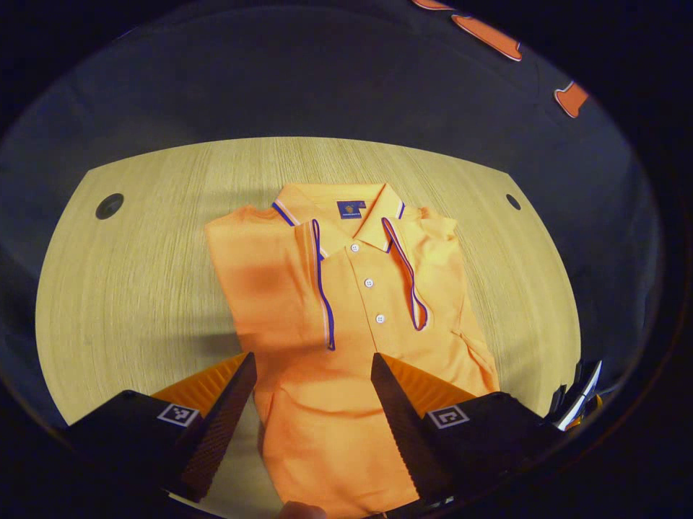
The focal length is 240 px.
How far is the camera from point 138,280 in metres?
0.179

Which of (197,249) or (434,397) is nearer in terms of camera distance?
(434,397)

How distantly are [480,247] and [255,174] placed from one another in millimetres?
373

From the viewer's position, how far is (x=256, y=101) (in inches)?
10.07

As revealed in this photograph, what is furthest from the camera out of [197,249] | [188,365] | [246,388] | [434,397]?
[197,249]

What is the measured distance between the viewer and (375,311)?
0.775 feet

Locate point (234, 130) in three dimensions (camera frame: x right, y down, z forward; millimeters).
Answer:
(-178, -254, 300)

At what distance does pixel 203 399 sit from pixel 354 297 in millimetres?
183

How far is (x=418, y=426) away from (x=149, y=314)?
0.255 meters

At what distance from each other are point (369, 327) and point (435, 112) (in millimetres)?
437

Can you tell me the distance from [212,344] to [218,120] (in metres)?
0.373

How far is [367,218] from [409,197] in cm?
11.0

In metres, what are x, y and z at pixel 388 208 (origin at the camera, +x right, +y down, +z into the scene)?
(0.057, -0.077, 0.300)

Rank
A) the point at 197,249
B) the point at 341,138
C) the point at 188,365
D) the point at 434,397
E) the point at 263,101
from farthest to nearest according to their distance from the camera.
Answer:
the point at 341,138 → the point at 263,101 → the point at 197,249 → the point at 188,365 → the point at 434,397

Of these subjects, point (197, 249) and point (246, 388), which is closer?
point (246, 388)

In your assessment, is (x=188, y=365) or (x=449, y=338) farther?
(x=449, y=338)

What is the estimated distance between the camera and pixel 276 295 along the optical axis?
21.6 cm

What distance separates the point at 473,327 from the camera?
0.251 metres

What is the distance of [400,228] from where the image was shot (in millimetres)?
285

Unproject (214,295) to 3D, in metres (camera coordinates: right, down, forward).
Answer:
(-0.131, 0.042, 0.201)

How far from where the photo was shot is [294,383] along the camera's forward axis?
0.589ft

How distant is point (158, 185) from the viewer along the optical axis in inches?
9.54

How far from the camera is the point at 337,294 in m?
0.235
